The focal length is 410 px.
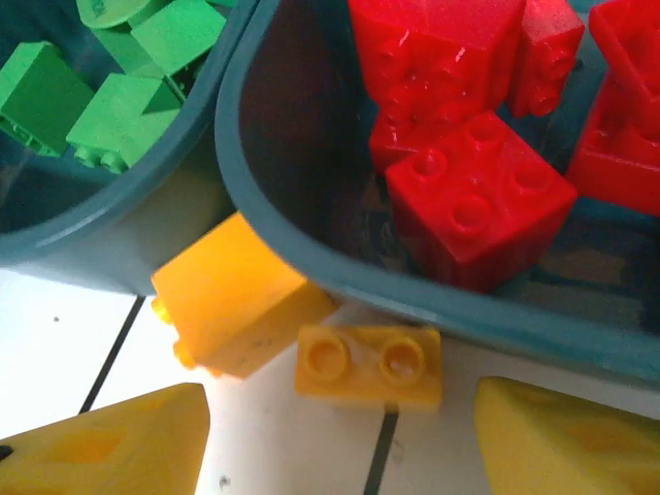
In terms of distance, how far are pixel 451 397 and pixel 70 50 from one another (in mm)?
247

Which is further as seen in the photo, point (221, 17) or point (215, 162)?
point (221, 17)

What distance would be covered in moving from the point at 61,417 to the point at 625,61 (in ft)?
0.653

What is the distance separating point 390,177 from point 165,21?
4.95 inches

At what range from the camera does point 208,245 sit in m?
0.116

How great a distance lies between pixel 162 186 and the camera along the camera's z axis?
0.299 ft

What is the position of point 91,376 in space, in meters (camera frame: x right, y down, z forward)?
(-0.085, 0.044, 0.144)

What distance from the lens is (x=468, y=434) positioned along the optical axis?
11.0cm

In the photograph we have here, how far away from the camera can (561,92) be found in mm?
134

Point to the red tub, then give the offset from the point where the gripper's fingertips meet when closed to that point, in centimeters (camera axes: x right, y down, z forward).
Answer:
[309, 248], offset (-0.5, -3.5, -2.3)

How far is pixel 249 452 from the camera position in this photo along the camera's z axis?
121mm

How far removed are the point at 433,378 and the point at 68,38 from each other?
24.8 cm

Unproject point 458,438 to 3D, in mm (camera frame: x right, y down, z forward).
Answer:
(35, 51, 110)

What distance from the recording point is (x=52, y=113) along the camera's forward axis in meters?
0.184

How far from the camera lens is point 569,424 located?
0.069 meters

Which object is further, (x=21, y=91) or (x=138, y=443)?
(x=21, y=91)

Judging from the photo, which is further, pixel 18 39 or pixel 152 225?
pixel 18 39

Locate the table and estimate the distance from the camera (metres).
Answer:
(62, 330), 0.154 metres

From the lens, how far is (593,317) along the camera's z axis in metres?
0.112
